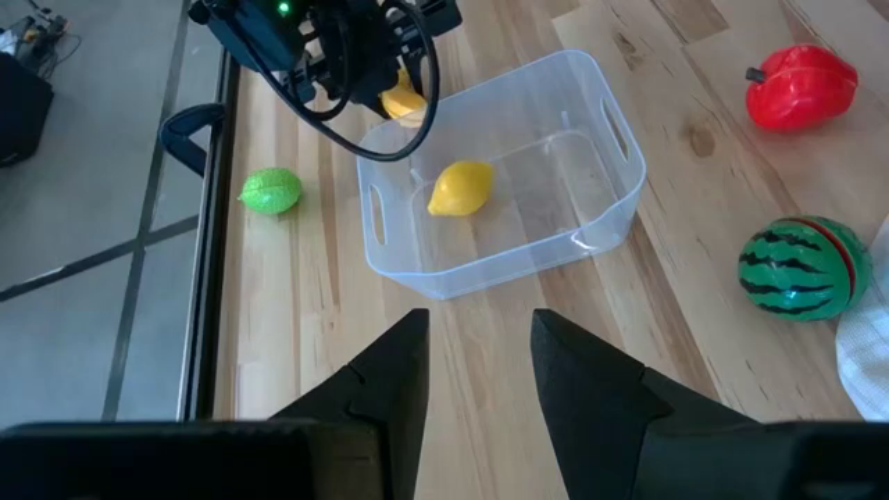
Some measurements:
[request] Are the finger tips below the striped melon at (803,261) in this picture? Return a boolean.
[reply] true
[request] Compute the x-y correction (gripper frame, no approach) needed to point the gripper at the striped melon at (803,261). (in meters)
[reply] right: 0.187 meters, down: 0.033 meters
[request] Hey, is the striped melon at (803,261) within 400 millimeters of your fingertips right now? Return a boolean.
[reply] true
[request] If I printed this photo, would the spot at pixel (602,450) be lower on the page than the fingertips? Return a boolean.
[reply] true
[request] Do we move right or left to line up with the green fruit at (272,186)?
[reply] left
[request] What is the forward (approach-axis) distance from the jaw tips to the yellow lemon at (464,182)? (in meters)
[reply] 0.280 meters
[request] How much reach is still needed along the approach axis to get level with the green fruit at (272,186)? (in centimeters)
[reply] 34.9 centimeters
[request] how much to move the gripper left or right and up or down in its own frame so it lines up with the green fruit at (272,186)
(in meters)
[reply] left: 0.187 meters, down: 0.035 meters
